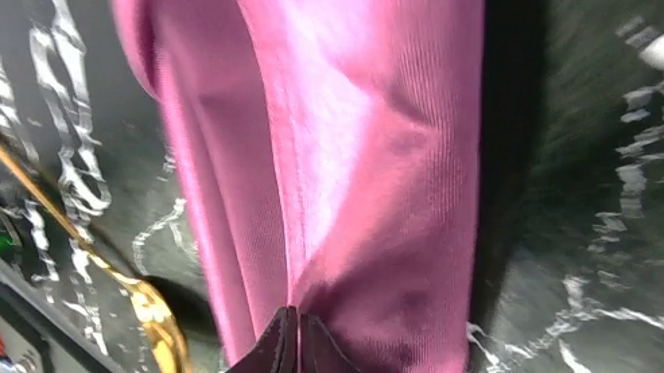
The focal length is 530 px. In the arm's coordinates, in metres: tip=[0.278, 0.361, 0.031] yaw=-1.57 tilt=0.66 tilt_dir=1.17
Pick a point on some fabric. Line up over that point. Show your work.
Fabric: pixel (309, 54)
Spot straight below the gripper: (334, 284)
Gap right in the picture ≈ -0.004 m
Gap up in the picture ≈ 0.071 m
Picture right, in the arm's axes = (cos(yaw), sin(yaw)) = (cos(-1.57), sin(-1.57)) = (0.001, -1.000)
Picture up, in the arm's axes = (-sin(yaw), cos(yaw)) = (1.000, 0.001)
Move = gap right × picture right + gap up × picture up = -0.004 × (0.001, -1.000) + 0.071 × (1.000, 0.001) = (0.071, 0.004) m
New position = tip + move = (0.278, 0.361) + (0.071, 0.004) = (0.349, 0.365) m
Length of the move = √(0.071² + 0.004²) = 0.071 m
Lined up before the move (within 0.02 m)? 0.071 ≥ 0.02, so no
